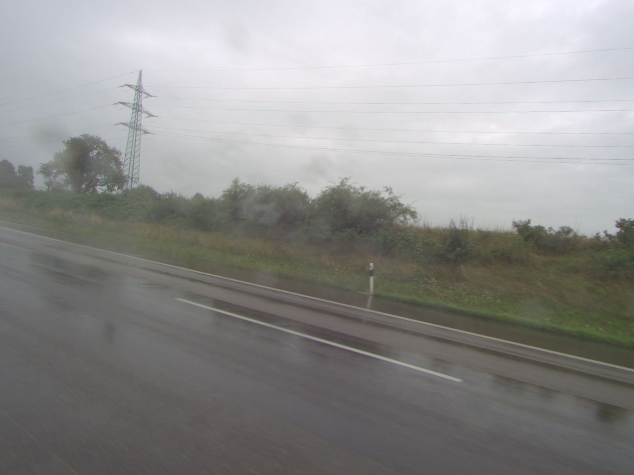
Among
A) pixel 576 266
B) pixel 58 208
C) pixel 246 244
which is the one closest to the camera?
pixel 576 266

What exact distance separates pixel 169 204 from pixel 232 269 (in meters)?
15.1

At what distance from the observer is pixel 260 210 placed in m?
27.5

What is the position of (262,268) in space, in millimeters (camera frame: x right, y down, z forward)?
(-2449, 1344, 17778)

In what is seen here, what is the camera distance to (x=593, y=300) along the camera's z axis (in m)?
13.4

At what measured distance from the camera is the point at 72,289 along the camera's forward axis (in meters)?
7.79

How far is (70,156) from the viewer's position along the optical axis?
68.7 metres

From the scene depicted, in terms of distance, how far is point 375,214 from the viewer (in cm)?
2149

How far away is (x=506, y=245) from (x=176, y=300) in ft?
49.9

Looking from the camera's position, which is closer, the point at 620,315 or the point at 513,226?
the point at 620,315

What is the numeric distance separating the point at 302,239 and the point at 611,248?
1546cm

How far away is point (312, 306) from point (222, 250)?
1485 centimetres

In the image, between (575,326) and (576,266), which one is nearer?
(575,326)

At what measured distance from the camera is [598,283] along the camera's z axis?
1428cm

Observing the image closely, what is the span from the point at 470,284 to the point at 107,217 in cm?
2968

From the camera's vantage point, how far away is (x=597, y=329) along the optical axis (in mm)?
11046

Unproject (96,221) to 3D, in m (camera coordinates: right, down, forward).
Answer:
(-17.54, -1.26, 32.47)

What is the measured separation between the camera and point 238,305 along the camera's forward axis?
8.39 m

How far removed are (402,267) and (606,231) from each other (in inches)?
353

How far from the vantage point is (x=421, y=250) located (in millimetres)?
18536

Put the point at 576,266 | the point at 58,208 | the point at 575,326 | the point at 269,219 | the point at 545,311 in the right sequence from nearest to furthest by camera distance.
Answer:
the point at 575,326, the point at 545,311, the point at 576,266, the point at 269,219, the point at 58,208

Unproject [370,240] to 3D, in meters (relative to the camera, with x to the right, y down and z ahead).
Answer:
(2.73, 0.14, 19.69)

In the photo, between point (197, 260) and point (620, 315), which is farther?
point (197, 260)
